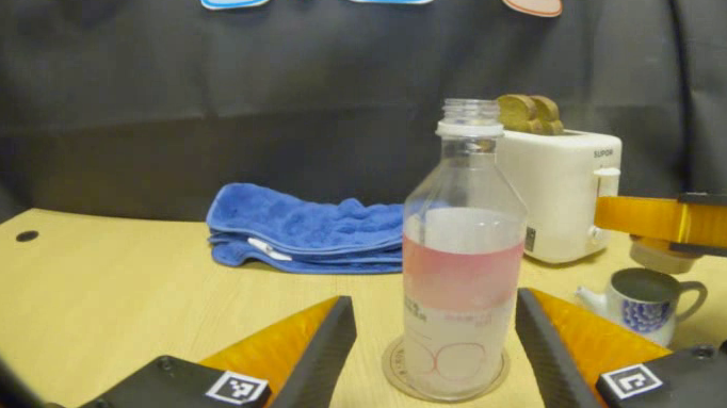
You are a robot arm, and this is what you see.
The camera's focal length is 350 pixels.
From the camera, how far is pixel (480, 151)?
~15.4 centimeters
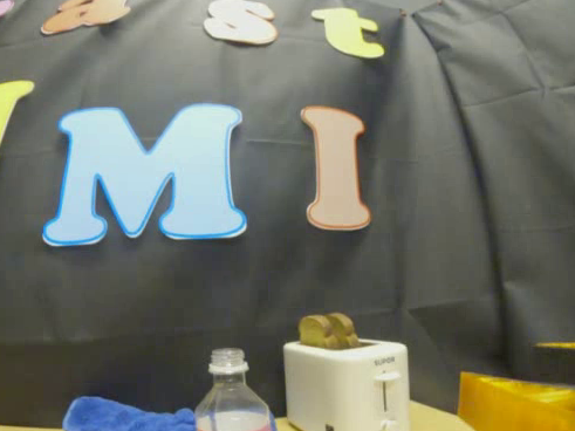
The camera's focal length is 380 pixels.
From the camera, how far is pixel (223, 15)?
~84.5 centimeters
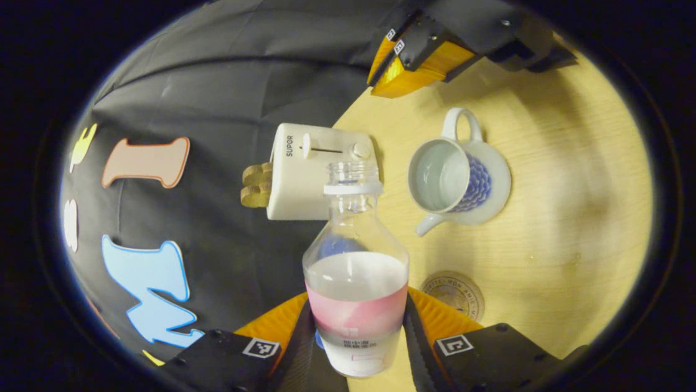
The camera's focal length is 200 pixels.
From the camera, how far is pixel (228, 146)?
~41.3 centimeters
